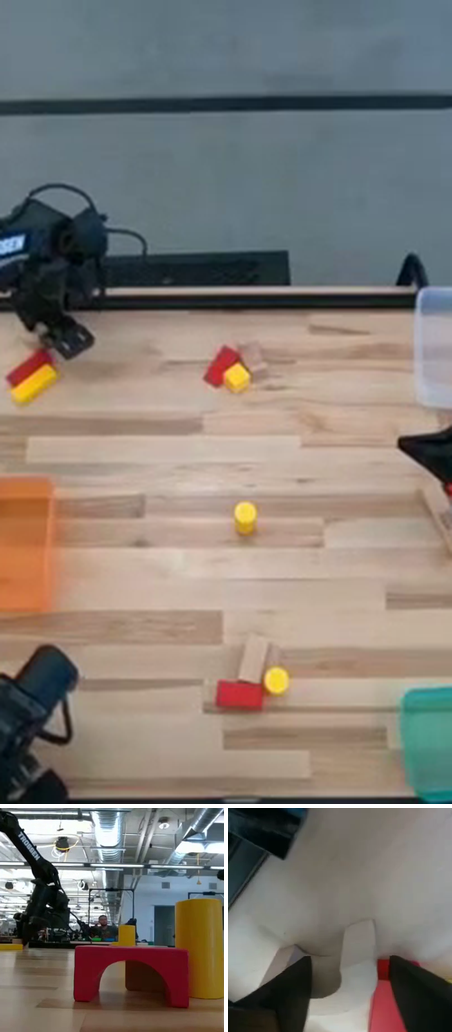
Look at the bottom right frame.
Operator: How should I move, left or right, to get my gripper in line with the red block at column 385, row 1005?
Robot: right
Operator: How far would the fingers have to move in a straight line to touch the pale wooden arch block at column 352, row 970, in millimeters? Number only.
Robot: 23
